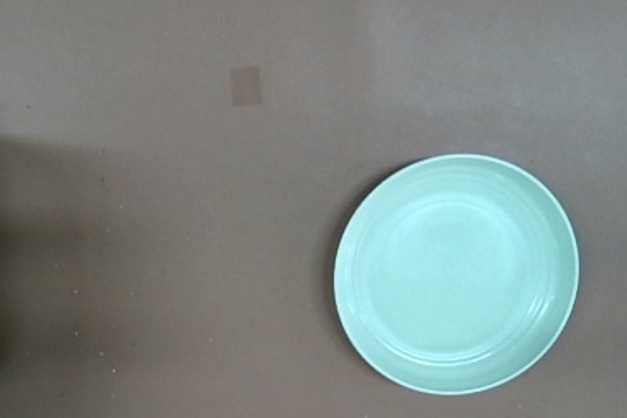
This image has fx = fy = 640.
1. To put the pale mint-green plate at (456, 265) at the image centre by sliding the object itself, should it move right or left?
left
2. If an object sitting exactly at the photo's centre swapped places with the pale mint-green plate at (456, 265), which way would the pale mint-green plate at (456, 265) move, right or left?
left
